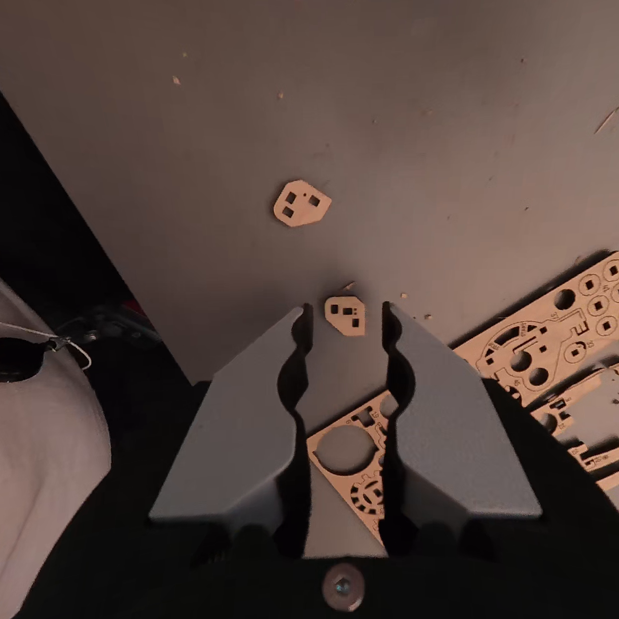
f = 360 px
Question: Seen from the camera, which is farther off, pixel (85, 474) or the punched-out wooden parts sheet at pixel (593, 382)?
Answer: pixel (85, 474)

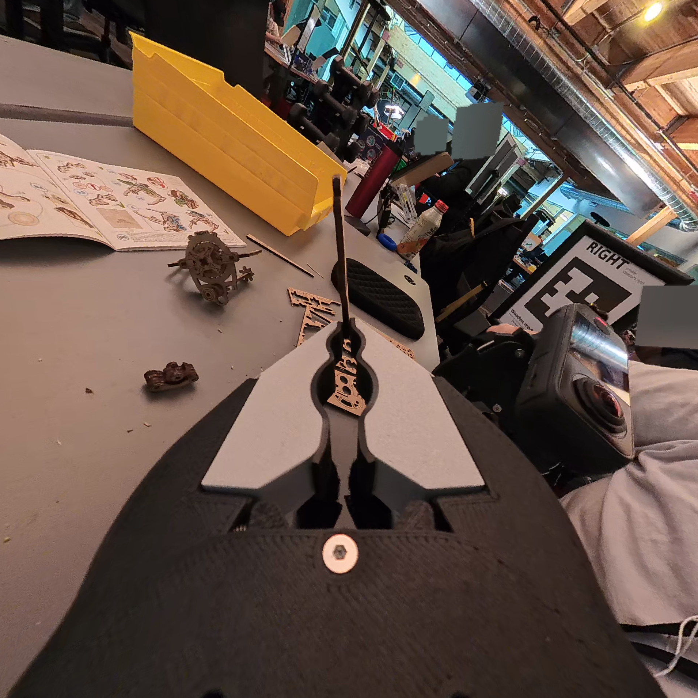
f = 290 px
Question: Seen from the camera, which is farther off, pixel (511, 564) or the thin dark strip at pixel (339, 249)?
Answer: the thin dark strip at pixel (339, 249)

